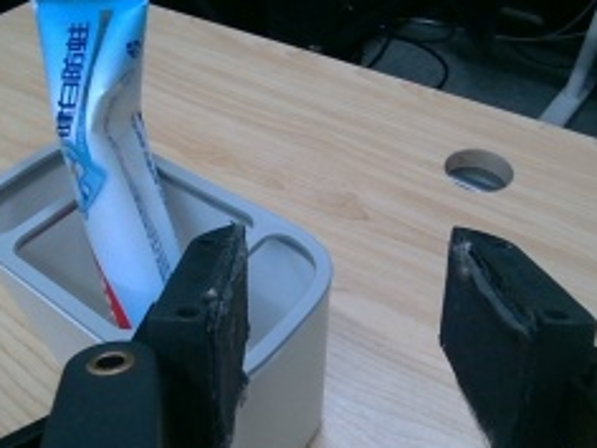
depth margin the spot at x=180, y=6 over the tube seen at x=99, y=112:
1.41 meters
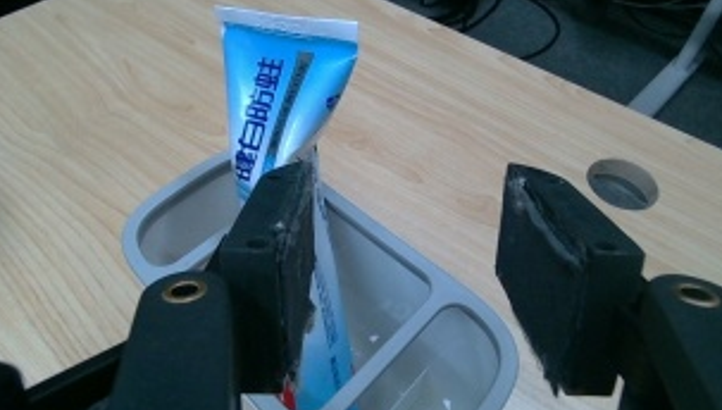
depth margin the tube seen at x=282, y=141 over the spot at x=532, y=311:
0.07 meters
